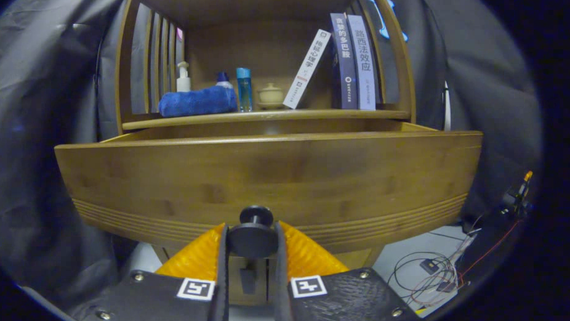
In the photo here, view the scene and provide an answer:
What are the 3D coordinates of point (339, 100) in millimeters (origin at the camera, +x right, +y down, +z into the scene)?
(140, -166, 470)

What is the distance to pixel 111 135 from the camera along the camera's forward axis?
23.23 inches

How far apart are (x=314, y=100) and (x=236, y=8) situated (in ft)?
1.47

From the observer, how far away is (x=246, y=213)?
0.16m

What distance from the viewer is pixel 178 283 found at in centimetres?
6.2

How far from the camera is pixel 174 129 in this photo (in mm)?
362

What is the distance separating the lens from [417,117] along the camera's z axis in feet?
2.68

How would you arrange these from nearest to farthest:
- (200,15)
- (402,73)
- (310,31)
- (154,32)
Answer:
(402,73) → (154,32) → (200,15) → (310,31)

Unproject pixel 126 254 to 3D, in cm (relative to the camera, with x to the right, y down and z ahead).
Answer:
(-68.9, 51.5, 60.6)

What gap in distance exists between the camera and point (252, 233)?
0.12 metres

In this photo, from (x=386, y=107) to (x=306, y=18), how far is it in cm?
49.0

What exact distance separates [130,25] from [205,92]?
0.931ft

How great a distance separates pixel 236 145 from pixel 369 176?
0.391 ft

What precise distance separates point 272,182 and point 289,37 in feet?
2.25

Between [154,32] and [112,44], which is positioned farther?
[112,44]

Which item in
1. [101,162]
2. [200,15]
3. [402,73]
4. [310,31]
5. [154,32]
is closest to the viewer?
[101,162]

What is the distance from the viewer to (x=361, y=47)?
0.37m

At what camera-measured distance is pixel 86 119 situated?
19.29 inches

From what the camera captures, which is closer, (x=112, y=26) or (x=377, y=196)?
(x=377, y=196)

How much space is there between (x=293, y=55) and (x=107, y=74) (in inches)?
29.96

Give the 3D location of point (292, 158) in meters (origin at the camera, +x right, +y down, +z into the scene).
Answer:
(0.006, -0.002, 0.160)

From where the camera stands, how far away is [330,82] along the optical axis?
2.125 feet

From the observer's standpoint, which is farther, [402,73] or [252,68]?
[252,68]
